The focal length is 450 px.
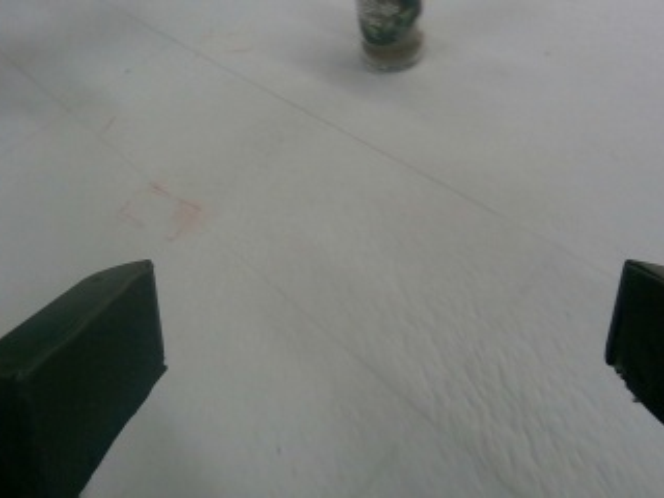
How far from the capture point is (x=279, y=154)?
25.2 cm

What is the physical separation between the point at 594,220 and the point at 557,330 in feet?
0.188

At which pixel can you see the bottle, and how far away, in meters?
[389, 32], 0.254 meters

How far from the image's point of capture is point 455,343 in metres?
0.177

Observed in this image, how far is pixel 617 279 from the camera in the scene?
0.587ft

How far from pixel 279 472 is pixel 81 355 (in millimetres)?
119

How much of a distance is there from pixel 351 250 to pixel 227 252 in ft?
0.201

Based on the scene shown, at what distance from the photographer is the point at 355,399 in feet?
0.565

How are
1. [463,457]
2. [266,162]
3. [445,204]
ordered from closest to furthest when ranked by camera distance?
1. [463,457]
2. [445,204]
3. [266,162]

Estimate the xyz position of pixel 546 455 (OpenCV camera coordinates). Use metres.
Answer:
(0.073, 0.070, 0.150)

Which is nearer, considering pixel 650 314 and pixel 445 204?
pixel 650 314

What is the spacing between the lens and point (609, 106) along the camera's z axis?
0.229m

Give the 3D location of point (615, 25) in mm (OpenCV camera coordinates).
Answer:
(169, -133, 263)

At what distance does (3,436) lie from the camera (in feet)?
0.184

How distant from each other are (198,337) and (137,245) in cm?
6.7

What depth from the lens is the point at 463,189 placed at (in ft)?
0.713

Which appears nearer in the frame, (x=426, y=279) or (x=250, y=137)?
(x=426, y=279)

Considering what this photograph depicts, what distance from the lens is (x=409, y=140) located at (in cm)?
24.1
